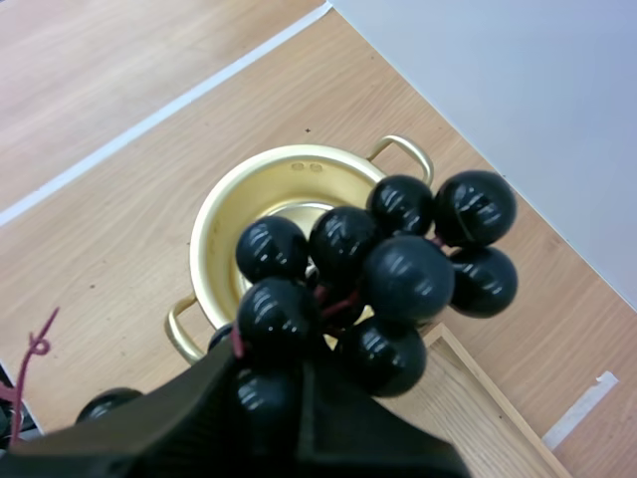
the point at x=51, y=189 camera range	358 millimetres
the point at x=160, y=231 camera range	350 millimetres
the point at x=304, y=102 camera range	390 millimetres
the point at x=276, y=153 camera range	294 millimetres
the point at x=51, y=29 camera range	406 millimetres
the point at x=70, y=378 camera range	315 millimetres
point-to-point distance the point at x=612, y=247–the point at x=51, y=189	501 millimetres
